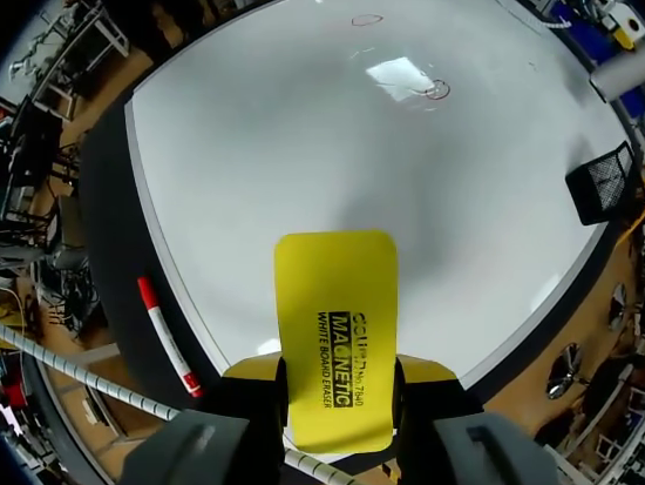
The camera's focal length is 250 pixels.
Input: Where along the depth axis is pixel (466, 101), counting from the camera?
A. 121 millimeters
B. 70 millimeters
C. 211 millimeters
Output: C. 211 millimeters
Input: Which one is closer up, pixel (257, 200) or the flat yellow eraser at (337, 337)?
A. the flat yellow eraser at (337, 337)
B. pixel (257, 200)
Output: A. the flat yellow eraser at (337, 337)
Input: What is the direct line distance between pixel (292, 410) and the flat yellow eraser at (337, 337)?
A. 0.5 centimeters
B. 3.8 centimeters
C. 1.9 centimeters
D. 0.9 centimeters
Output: B. 3.8 centimeters
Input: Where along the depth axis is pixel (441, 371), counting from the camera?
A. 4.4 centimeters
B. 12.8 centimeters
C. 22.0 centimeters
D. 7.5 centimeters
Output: D. 7.5 centimeters
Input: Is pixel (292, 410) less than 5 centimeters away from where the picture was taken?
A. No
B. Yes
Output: A. No
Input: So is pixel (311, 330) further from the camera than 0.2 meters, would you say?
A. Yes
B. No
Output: B. No
